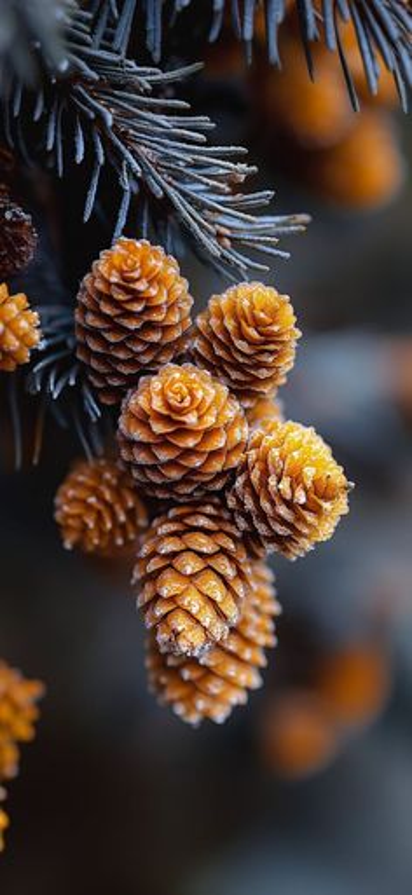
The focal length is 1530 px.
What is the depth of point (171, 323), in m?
0.412
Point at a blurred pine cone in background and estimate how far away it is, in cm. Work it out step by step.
Position in the image: (100, 508)
Edge pixels: (81, 461), (116, 553)
Size in pixels = sqrt((116 - 81)^2 + (553 - 461)^2) = 98 px
True size: about 2.8 cm
Depth = focal length * true size / size in pixels = 1530 * 2.8 / 98 = 43.7 cm
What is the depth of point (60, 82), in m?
0.406
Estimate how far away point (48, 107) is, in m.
0.413
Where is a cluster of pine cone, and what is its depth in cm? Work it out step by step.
Position in the image: (196, 468)
Edge pixels: (161, 248), (227, 712)
Size in pixels = sqrt((227 - 161)^2 + (712 - 248)^2) = 469 px
True size: about 12.6 cm
Depth = focal length * true size / size in pixels = 1530 * 12.6 / 469 = 41.1 cm
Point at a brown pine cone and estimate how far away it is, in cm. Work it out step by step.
Position in the image: (131, 316)
Edge pixels: (107, 403), (149, 243)
Size in pixels = sqrt((149 - 107)^2 + (403 - 243)^2) = 165 px
True size: about 4.4 cm
Depth = focal length * true size / size in pixels = 1530 * 4.4 / 165 = 40.8 cm
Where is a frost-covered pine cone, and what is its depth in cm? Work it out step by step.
Position in the image: (219, 662)
Edge pixels: (173, 710), (276, 601)
Size in pixels = sqrt((276 - 173)^2 + (710 - 601)^2) = 150 px
True size: about 4.3 cm
Depth = focal length * true size / size in pixels = 1530 * 4.3 / 150 = 43.9 cm
